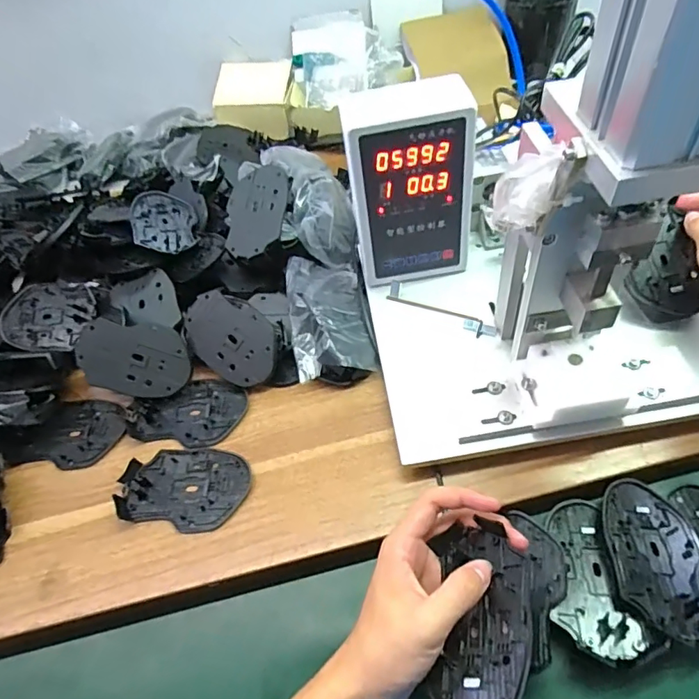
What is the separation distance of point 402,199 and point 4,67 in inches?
51.71

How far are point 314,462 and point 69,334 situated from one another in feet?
0.991

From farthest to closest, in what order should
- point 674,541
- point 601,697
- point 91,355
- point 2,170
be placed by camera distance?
point 2,170 → point 91,355 → point 674,541 → point 601,697

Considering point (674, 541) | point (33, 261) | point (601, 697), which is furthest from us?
point (33, 261)

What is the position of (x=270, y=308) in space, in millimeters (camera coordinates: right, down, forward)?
(-84, -44, 537)

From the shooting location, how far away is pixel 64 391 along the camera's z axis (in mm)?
516

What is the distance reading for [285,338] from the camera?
50.3 cm

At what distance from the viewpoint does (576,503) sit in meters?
0.416

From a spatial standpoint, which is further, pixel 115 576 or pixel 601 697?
pixel 115 576

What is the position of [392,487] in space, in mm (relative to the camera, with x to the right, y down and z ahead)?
(36, 117, 423)

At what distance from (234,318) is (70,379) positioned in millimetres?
191

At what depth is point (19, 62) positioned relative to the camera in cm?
124.4

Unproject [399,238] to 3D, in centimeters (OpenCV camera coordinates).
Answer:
(5.0, -11.0, 49.6)

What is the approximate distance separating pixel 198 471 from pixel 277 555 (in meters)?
0.110

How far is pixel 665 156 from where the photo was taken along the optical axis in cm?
23.1

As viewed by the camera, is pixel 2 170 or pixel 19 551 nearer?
pixel 19 551

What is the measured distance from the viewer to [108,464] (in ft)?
1.543

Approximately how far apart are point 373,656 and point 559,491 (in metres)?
0.205

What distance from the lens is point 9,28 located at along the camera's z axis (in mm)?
1169

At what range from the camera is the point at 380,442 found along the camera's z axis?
17.80 inches

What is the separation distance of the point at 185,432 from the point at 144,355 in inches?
3.53

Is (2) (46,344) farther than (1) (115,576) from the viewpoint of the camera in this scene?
Yes

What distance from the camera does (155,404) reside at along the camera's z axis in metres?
0.498
